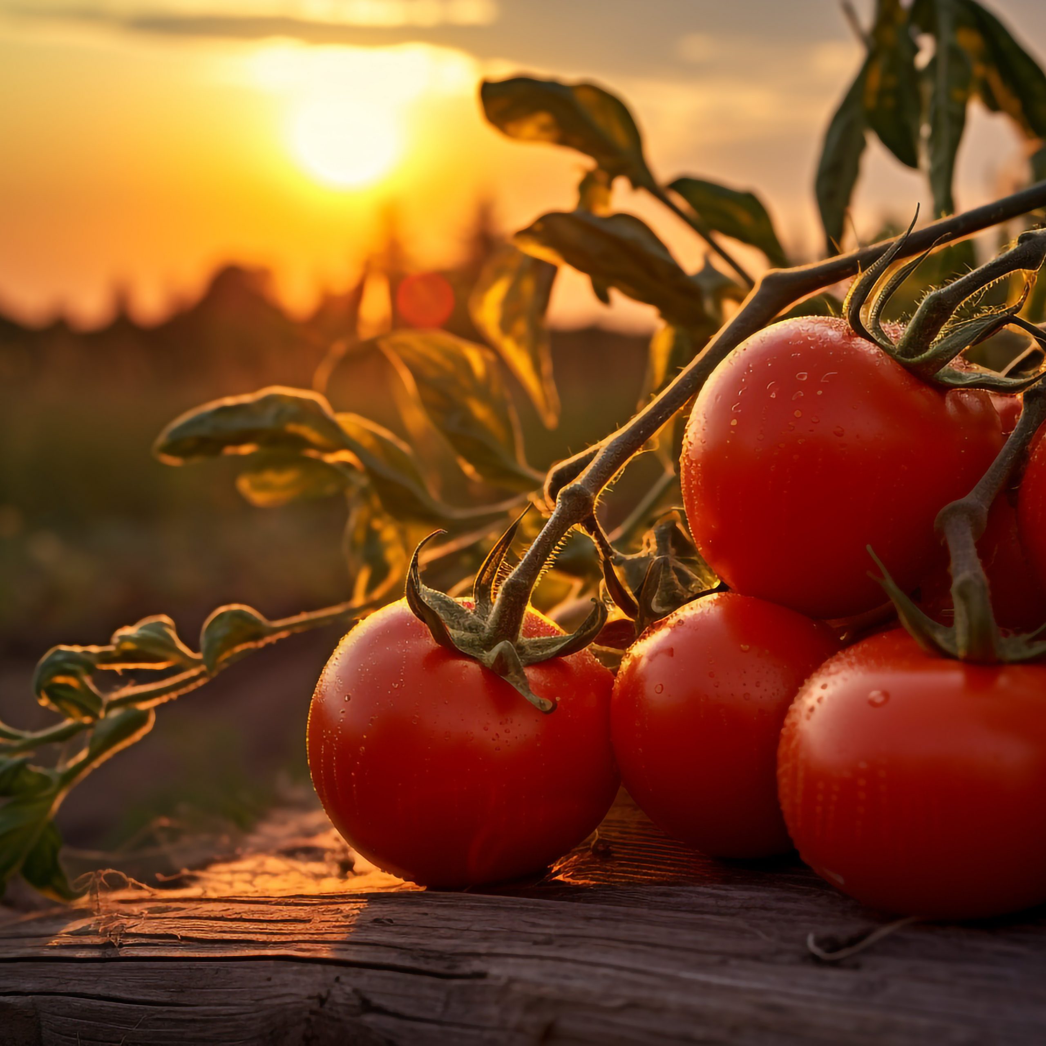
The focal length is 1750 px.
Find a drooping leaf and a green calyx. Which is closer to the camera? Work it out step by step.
Drooping leaf: pixel (946, 105), depth: about 56.4 cm
Green calyx: pixel (482, 624), depth: about 37.3 cm
Comparison: 37.3 < 56.4
Answer: green calyx
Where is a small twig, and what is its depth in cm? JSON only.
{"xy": [859, 942], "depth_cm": 32.4}
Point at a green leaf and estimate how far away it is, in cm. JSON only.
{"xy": [618, 260], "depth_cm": 49.3}
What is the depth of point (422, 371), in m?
0.54
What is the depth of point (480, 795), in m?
0.37
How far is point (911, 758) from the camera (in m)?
0.32
